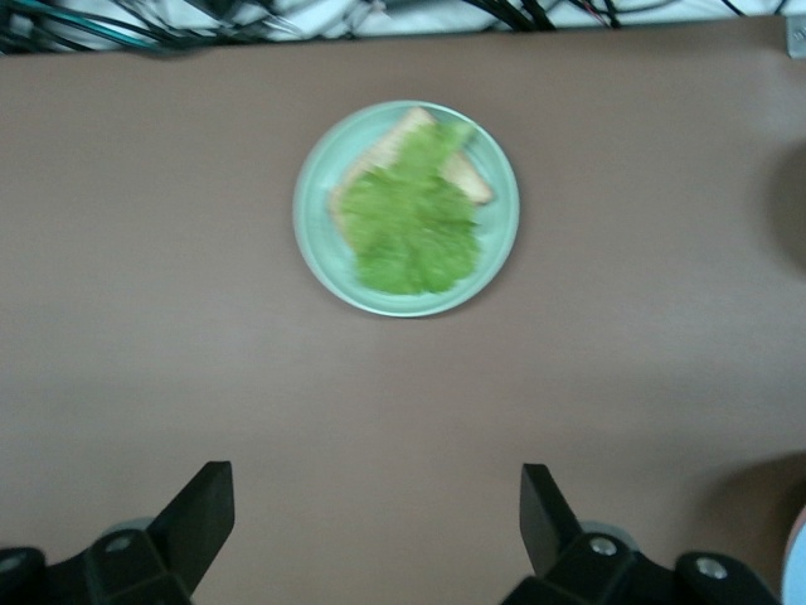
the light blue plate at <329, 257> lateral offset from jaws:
left: 62 mm
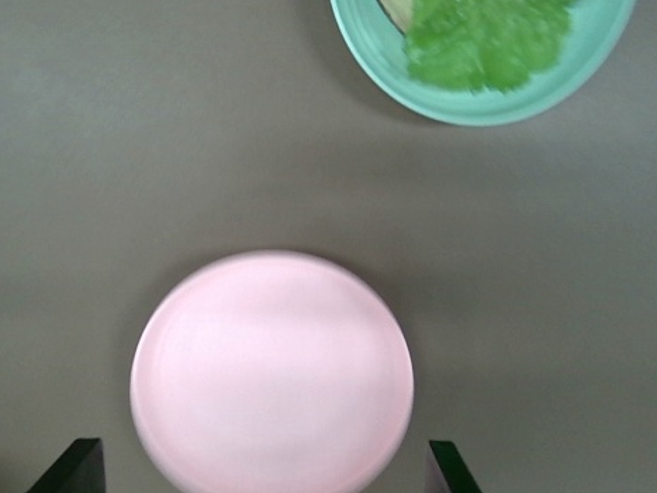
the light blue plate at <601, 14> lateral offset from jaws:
right: 207 mm
